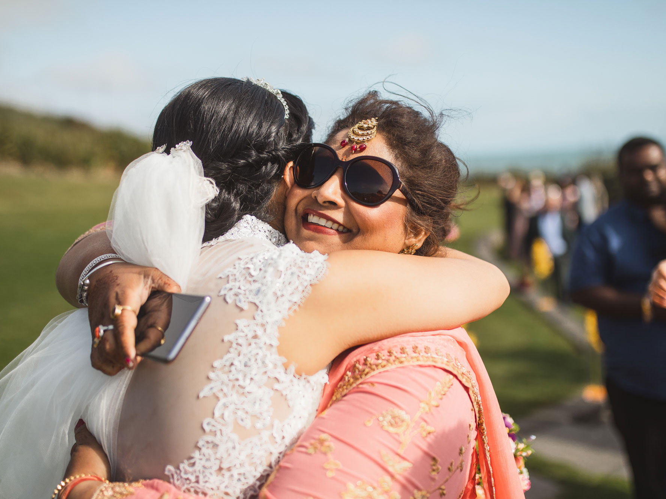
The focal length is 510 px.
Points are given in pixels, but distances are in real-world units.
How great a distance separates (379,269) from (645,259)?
2.85 meters

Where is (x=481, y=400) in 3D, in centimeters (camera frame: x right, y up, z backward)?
(45, -46, -159)

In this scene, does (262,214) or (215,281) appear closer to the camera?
(215,281)

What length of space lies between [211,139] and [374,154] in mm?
562

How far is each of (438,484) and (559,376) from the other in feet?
21.1

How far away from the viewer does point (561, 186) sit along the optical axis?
13.7 metres

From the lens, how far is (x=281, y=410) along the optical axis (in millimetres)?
1342

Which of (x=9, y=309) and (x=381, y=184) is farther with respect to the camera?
(x=9, y=309)

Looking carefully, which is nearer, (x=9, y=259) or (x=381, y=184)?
(x=381, y=184)

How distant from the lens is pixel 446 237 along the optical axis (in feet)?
6.88

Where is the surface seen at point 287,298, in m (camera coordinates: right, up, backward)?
(-0.12, -0.13, -1.32)

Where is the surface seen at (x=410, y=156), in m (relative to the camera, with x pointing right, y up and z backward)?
(0.28, 0.33, -1.85)

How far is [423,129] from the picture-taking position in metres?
1.88

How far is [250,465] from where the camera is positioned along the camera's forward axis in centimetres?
131

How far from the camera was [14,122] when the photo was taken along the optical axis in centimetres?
2651

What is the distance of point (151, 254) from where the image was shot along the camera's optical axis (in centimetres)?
144

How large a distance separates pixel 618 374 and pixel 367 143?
271 centimetres

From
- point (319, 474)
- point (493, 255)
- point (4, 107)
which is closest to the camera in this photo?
point (319, 474)

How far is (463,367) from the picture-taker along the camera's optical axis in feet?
4.93

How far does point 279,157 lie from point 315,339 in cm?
74

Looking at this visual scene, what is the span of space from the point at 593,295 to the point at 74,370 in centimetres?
323

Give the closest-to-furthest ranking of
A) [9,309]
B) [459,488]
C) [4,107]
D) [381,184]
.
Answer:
[459,488] < [381,184] < [9,309] < [4,107]

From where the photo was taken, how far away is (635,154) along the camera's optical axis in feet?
12.4
